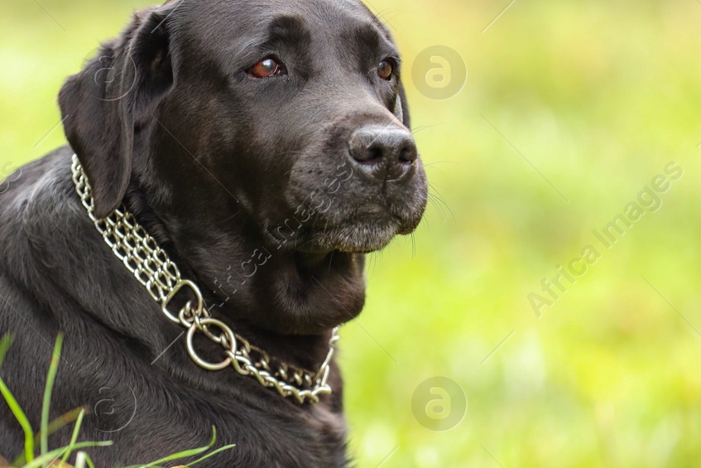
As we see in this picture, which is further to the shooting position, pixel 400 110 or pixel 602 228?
pixel 602 228

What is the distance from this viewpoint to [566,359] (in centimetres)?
616

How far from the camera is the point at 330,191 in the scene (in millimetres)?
2826

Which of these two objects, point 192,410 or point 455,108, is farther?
point 455,108

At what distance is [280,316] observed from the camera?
2993 millimetres

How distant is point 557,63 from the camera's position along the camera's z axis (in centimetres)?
888

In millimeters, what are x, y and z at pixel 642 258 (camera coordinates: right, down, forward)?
(1841, 157, 7206)

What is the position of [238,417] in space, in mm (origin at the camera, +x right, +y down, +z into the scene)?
(-275, 452, 2730)

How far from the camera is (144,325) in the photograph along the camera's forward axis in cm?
271

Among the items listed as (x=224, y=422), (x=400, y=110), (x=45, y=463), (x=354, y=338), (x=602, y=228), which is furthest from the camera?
(x=602, y=228)

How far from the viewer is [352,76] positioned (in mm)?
3070

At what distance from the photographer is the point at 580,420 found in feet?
18.3

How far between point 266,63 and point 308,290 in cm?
63

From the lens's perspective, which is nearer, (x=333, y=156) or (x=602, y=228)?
(x=333, y=156)

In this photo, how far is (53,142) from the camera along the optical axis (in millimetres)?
7602

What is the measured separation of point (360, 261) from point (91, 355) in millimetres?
918

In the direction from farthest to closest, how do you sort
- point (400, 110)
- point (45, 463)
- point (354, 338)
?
1. point (354, 338)
2. point (400, 110)
3. point (45, 463)

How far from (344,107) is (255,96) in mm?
247

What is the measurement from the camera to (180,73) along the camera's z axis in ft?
9.95

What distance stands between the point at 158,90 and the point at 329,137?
549 mm

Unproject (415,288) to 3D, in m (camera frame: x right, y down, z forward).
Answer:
(0.40, 0.34, 6.89)

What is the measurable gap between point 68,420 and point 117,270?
0.40 m

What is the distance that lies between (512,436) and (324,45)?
2.84m
